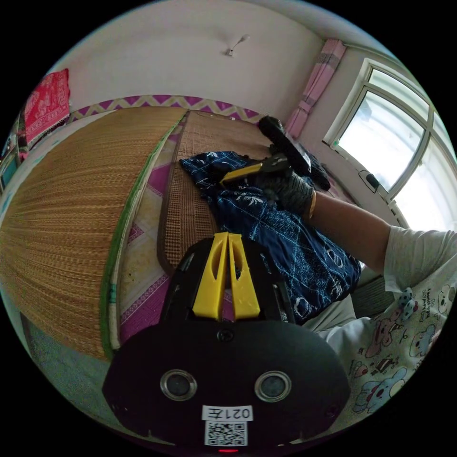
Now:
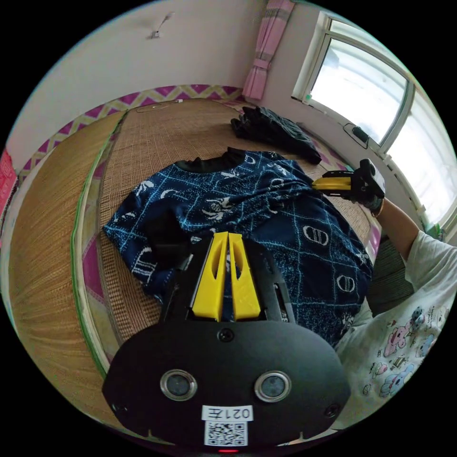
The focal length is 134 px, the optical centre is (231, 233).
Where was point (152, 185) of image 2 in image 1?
[216, 156]
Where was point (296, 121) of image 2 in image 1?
[321, 162]
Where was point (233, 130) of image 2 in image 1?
[269, 151]
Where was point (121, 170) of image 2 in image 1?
[192, 142]
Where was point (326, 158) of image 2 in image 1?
[336, 192]
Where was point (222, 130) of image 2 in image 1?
[262, 148]
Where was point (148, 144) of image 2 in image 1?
[211, 138]
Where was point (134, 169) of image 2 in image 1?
[202, 145]
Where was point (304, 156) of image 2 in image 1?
[317, 182]
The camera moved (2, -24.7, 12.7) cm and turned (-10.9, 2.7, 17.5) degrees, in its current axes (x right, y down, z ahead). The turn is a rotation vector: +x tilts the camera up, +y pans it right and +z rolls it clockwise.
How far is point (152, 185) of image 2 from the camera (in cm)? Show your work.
Same point in image 1: (216, 156)
Lens distortion: too large to triangulate
Estimated depth ≈ 31.4 cm
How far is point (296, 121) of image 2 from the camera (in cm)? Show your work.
Same point in image 1: (321, 162)
Lens distortion: too large to triangulate
Estimated depth ≈ 113.7 cm
